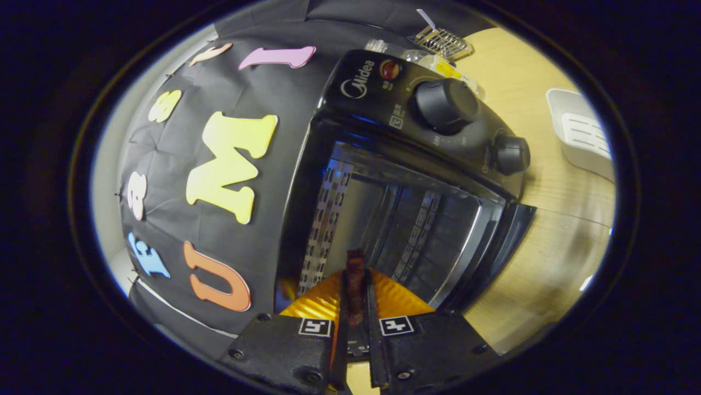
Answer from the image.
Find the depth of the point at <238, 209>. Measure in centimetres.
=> Roughly 46.7 centimetres
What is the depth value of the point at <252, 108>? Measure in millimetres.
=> Roughly 407 millimetres
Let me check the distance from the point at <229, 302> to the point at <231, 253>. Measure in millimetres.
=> Roughly 248 millimetres
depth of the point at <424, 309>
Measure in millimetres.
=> Roughly 73 millimetres
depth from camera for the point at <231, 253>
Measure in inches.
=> Roughly 18.2 inches
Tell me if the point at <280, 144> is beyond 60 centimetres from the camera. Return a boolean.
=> False
